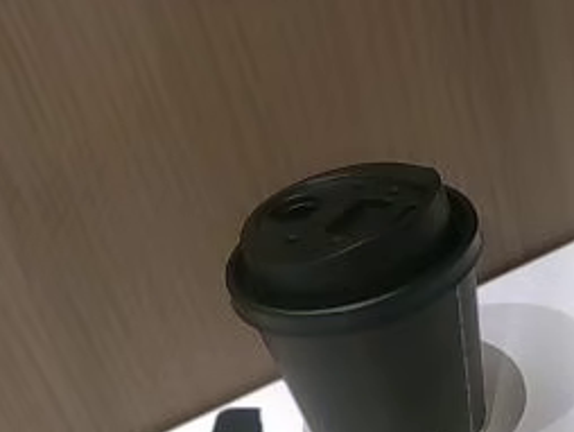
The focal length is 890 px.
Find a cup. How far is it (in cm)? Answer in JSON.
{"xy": [364, 304], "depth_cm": 27.3}
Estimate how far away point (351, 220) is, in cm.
29.3
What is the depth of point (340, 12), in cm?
36.0
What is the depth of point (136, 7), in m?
0.324
